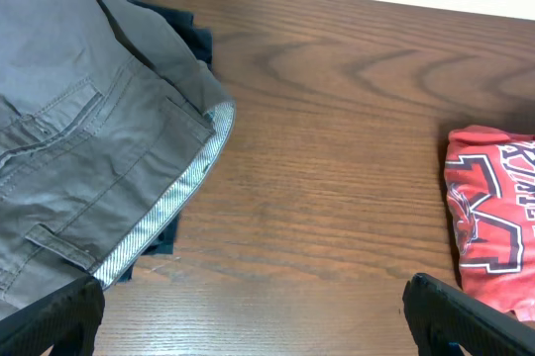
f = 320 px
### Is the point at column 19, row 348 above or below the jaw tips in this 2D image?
Below

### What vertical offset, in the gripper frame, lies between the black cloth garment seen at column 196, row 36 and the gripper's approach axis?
Up 5.8 cm

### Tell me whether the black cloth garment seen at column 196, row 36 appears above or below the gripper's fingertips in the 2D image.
Above

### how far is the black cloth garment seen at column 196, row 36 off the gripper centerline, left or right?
Left 6.3 cm

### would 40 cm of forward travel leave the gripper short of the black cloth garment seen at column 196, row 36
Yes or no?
No

